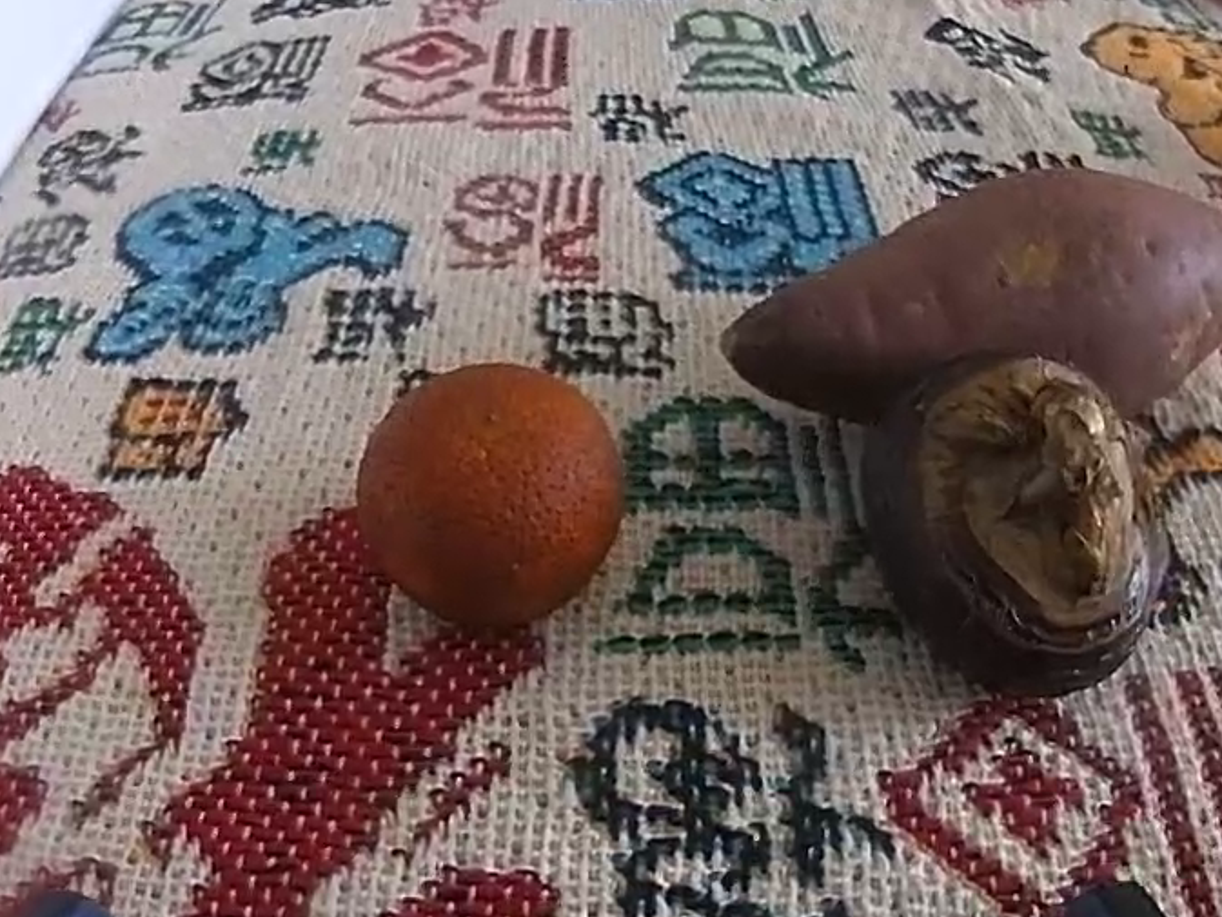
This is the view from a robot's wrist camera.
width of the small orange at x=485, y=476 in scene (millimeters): 31
